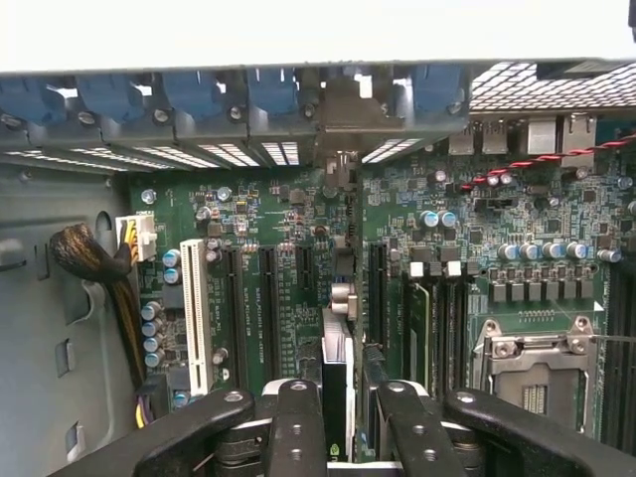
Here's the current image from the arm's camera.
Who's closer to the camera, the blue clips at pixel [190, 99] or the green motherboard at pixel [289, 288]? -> the blue clips
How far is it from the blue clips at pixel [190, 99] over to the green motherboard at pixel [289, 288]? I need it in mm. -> 142 mm
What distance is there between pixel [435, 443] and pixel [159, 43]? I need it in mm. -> 92 mm
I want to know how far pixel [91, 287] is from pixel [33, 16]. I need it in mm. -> 135 mm
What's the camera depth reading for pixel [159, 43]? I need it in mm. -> 66 mm
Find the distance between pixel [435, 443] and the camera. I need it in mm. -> 80 mm
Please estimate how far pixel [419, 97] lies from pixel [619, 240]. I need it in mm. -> 200 mm
